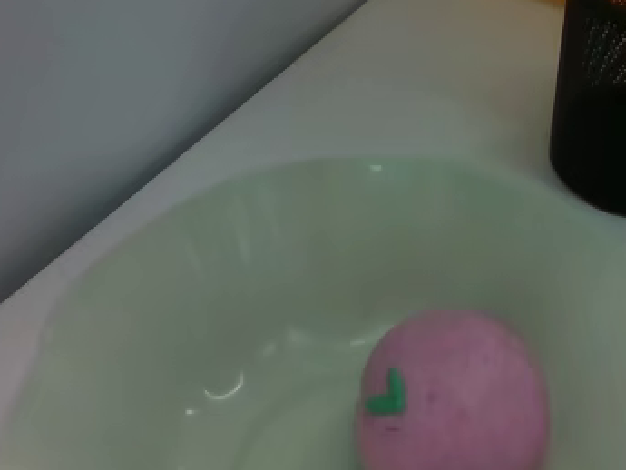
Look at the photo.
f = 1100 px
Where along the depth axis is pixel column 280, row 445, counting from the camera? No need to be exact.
40 centimeters.
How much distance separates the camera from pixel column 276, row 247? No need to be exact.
41 centimeters.
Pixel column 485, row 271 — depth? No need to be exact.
41 centimeters.
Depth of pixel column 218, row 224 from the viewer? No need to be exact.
41 centimeters.
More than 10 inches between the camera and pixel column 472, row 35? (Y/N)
Y.
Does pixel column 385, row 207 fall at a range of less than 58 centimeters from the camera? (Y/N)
Y.
